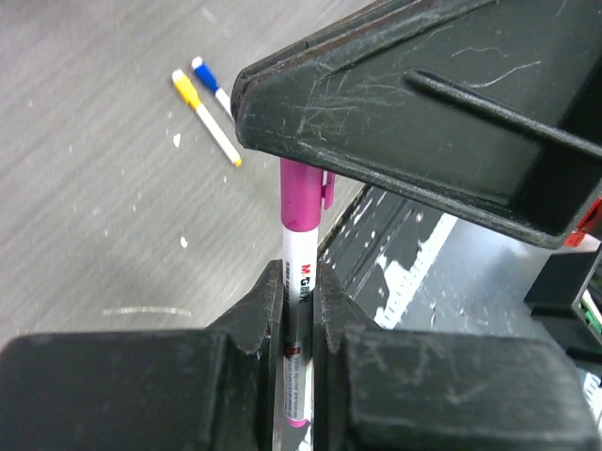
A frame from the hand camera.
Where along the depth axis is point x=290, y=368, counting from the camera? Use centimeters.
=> ~13.2 cm
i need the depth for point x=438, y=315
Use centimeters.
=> ~47.9 cm
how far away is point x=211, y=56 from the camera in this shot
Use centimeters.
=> ~40.6 cm
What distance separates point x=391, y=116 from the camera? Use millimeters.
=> ~76 mm
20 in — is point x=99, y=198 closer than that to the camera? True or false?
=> true
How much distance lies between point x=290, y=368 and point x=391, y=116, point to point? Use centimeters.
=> ~9.5 cm
